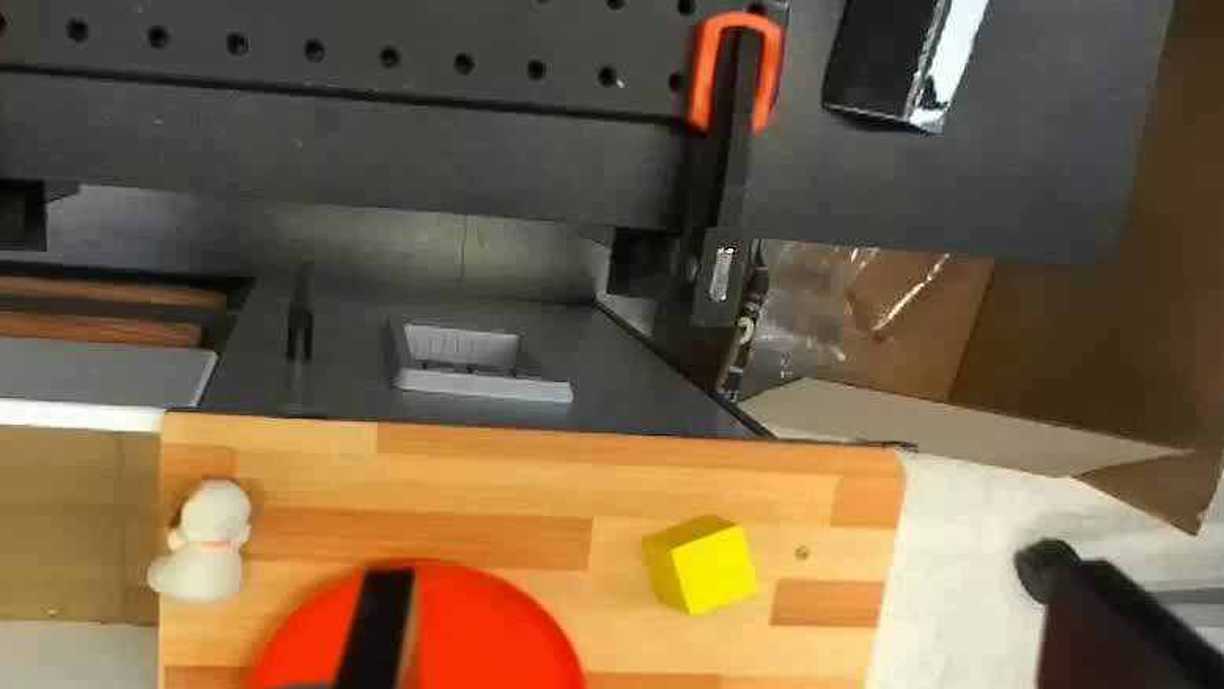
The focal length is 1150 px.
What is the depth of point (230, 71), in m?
0.399
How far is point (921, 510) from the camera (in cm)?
127.3
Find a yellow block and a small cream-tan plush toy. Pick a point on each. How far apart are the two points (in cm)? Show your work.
Yellow block: at (699, 554), depth ~ 58.1 cm
Small cream-tan plush toy: at (195, 574), depth ~ 53.4 cm
Gap across the image ~ 23.9 cm
Depth gap = 58.1 - 53.4 = 4.7 cm
Distance = sqrt(gap across the image**2 + depth gap**2) = sqrt(23.9**2 + 4.7**2) = 24.4 cm
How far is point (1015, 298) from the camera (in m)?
1.132
